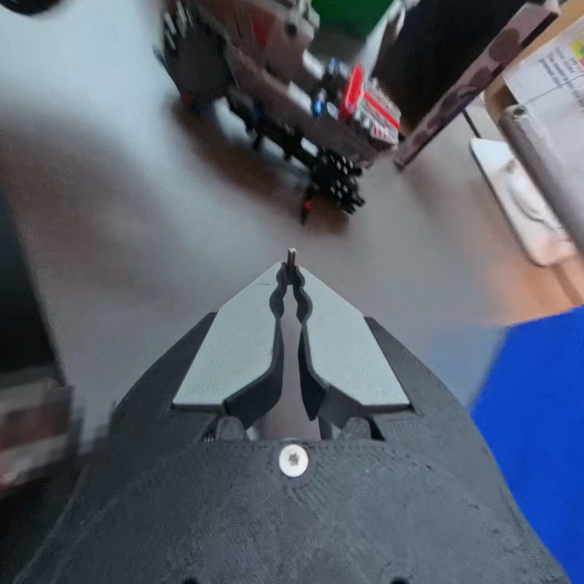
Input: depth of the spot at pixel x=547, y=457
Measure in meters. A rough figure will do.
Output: Around 0.14 m.
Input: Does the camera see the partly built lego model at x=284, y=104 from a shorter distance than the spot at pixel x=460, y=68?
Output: yes
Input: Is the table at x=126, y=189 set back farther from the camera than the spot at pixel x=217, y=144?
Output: no
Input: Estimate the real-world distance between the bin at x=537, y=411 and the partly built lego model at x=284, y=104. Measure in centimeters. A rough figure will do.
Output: Best guess: 27 cm.
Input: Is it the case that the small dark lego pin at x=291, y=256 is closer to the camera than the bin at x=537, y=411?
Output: yes
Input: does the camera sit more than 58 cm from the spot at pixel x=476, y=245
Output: no
